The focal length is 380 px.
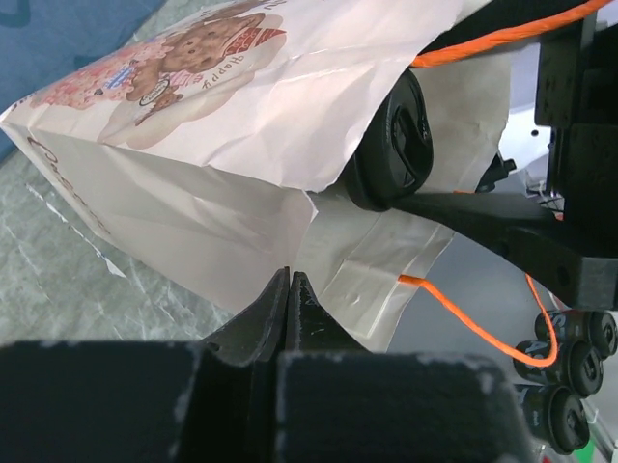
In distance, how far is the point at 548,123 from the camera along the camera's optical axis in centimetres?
17.4

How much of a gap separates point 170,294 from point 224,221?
0.229m

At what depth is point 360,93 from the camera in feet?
0.396

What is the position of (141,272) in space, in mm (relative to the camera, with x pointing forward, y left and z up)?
(342, 151, -35)

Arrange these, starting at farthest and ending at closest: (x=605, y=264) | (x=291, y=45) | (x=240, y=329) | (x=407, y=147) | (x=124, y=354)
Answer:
1. (x=407, y=147)
2. (x=291, y=45)
3. (x=605, y=264)
4. (x=240, y=329)
5. (x=124, y=354)

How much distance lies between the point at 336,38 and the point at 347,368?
13.3cm

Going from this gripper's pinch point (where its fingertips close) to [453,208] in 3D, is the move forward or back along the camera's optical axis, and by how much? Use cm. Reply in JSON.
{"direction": "forward", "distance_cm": 3.8}

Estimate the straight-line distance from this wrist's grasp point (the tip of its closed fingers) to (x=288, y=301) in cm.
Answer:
4.0

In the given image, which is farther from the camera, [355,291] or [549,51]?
[355,291]

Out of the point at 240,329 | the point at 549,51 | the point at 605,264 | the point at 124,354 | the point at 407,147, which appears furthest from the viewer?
the point at 407,147

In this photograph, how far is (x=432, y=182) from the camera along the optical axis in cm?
24.5

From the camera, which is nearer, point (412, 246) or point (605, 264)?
point (605, 264)

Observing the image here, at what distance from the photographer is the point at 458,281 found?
0.583 meters

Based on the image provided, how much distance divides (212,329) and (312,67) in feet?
0.983

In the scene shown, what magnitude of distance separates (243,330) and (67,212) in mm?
301

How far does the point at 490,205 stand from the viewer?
0.184 meters

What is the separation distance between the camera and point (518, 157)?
0.418 m

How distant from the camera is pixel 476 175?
24.4 cm

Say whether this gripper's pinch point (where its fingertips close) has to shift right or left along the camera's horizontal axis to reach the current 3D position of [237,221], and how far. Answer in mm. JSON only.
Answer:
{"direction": "left", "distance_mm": 22}

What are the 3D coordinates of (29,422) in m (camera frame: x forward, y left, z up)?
(0.030, 0.022, -0.015)

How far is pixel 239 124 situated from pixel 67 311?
267 mm

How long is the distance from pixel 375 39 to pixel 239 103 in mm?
52

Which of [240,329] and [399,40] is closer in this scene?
[240,329]

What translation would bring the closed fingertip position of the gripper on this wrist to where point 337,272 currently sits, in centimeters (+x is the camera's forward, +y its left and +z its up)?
(8.3, -2.4, -0.6)

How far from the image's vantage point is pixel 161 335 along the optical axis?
0.345 m

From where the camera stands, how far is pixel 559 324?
0.640 metres

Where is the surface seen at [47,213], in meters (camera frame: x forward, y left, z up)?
(0.309, 0.215, 0.017)
